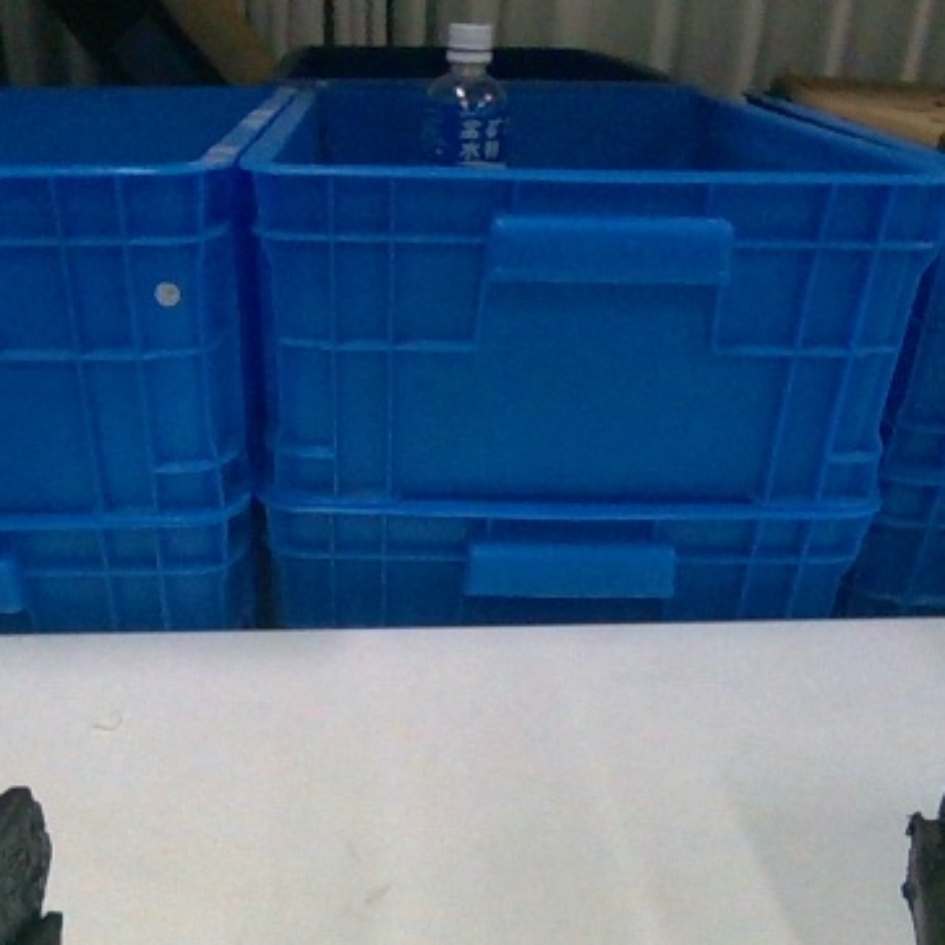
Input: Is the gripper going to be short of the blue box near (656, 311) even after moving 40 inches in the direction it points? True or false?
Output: False.
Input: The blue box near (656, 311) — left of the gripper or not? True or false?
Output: False.
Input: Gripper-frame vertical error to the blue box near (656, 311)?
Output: 2.5 inches down.
